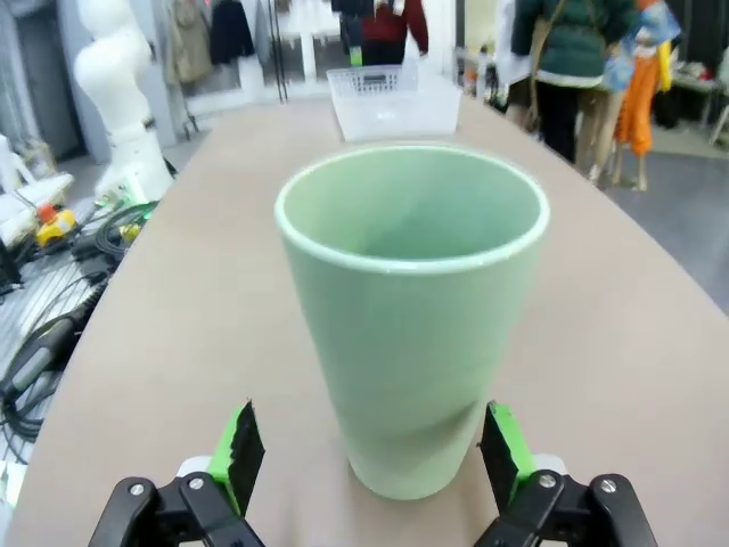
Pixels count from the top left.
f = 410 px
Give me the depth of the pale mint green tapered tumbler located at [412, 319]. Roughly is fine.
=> That's 0.11 metres.
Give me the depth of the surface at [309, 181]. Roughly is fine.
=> That's 0.15 metres.
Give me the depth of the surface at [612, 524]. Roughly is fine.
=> That's 0.07 metres.
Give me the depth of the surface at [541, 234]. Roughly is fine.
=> That's 0.11 metres.
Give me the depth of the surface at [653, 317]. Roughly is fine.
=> That's 0.30 metres.
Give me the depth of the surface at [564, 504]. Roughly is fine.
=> That's 0.08 metres.
